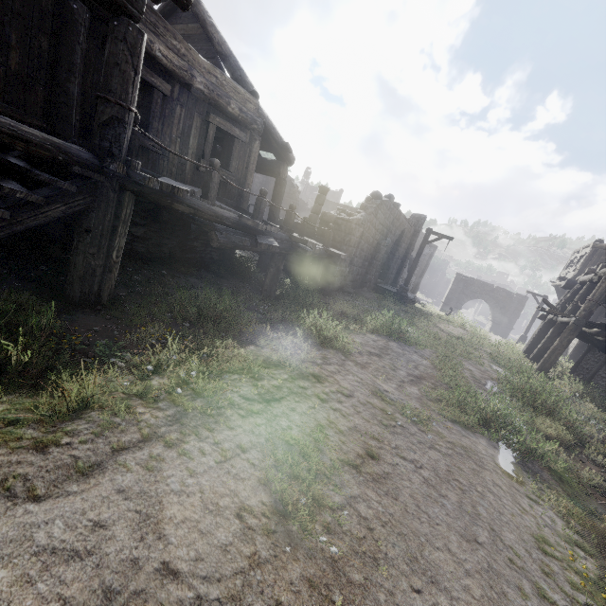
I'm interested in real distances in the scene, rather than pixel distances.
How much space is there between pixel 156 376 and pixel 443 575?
319 centimetres

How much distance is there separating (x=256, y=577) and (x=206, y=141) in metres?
8.59

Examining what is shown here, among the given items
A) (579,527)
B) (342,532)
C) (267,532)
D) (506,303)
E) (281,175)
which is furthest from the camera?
(506,303)

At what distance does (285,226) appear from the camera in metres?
8.38

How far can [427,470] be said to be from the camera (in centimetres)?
338

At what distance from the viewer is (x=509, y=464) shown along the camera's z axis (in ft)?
13.6

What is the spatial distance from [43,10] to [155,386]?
245 inches

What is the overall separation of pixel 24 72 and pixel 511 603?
8.77 metres

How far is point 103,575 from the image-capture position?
5.14 feet

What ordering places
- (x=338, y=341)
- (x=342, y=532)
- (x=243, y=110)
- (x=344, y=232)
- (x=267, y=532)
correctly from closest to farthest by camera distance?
(x=267, y=532) → (x=342, y=532) → (x=338, y=341) → (x=243, y=110) → (x=344, y=232)

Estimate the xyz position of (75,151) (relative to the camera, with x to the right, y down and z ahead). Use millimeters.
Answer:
(-2924, -1951, 3891)

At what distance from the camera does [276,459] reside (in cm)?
279

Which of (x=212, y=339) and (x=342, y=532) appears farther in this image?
(x=212, y=339)

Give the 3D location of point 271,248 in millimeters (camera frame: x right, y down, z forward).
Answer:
(-708, -1215, 6762)

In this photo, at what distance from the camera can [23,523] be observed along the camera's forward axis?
5.39 ft

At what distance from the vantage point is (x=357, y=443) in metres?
3.44

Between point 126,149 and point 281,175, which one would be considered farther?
point 281,175

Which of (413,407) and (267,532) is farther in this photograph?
(413,407)

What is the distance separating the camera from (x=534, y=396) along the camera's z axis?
7.12 metres

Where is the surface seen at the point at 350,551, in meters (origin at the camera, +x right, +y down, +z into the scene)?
(0.35, 1.80, 2.20)

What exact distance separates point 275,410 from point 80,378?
79.5 inches

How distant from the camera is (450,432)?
14.5 feet

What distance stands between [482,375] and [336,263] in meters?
6.28
